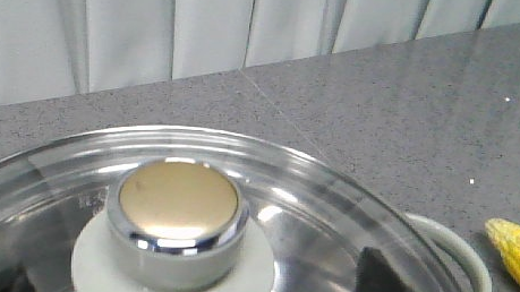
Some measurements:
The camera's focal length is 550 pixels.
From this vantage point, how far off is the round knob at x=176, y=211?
Around 16.9 centimetres.
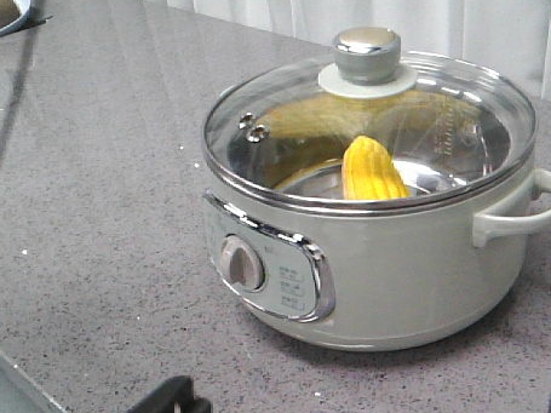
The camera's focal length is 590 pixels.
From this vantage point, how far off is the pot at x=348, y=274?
Around 36.4 centimetres.
